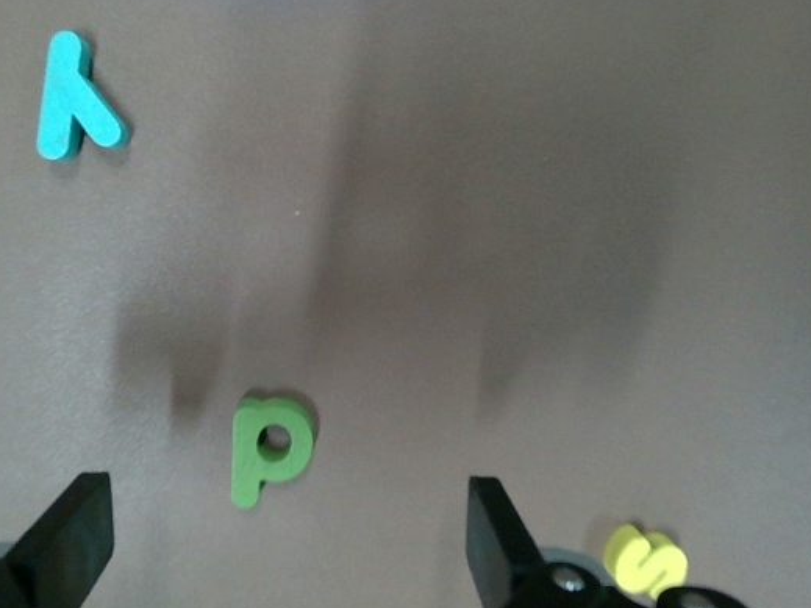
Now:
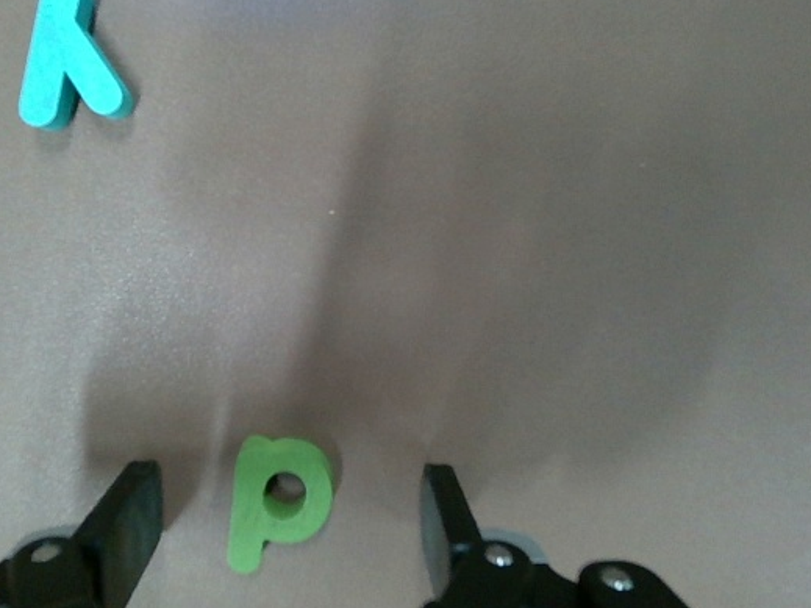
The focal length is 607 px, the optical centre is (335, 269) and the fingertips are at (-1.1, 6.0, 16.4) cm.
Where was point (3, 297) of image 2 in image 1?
[32, 300]
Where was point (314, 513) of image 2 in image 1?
[300, 455]
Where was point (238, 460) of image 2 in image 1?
[235, 416]
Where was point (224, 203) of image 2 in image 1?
[209, 212]
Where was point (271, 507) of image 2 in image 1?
[263, 453]
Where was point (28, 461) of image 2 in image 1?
[62, 432]
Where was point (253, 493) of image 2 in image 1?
[249, 443]
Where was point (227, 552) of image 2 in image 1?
[231, 491]
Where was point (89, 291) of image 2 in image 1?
[103, 290]
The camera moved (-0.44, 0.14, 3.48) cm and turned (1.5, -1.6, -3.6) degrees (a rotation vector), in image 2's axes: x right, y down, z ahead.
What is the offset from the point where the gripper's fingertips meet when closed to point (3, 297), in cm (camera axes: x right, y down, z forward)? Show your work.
In image 1: (32, 300)
Lens distortion: small
With the camera's turn undone = (32, 300) rotated by (-1.5, 1.6, 3.6) degrees = (51, 297)
Disparity in x = 51 − 3 = 48 px
Pixels from centre = 51 − 335 = -284 px
Depth = (focal length × move right − pixels from centre × move ahead) / disparity = (607 × (-0.44) − (-284) × 3.48) / 48 = (-267.08 − (-988.32)) / 48 = 721.24 / 48 = 15.0 cm
Right of the camera = (x − centre x) × depth / focal length = (3 − 335) × 15.0 / 607 = -8.2 cm
Down from the camera = (y − centre y) × depth / focal length = (297 − 269) × 15.0 / 607 = 0.7 cm
Offset = (right, down, depth) − fingertips = (-8.2, 0.7, 15.0) − (-1.1, 6.0, 16.4) = (-7.1, -5.3, -1.4) cm
Would the fingertips close on that exact spot? no
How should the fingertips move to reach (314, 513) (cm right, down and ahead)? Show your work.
In image 1: (300, 455)
Lens distortion: small
With the camera's turn undone = (300, 455) rotated by (-1.5, 1.6, 3.6) degrees = (305, 470)
Disparity in y = 470 − 513 = -43 px
Pixels from centre = 470 − 269 = 201 px
Depth = (focal length × move down − pixels from centre × move ahead) / disparity = (607 × 0.14 − 201 × 3.48) / (-43) = (84.98 − 699.48) / (-43) = -614.5 / (-43) = 14.3 cm
Right of the camera = (x − centre x) × depth / focal length = (314 − 335) × 14.3 / 607 = -0.5 cm
Down from the camera = (y − centre y) × depth / focal length = (513 − 269) × 14.3 / 607 = 5.7 cm
Offset = (right, down, depth) − fingertips = (-0.5, 5.7, 14.3) − (-1.1, 6.0, 16.4) = (0.6, -0.3, -2.1) cm
Would the fingertips close on that exact spot? yes
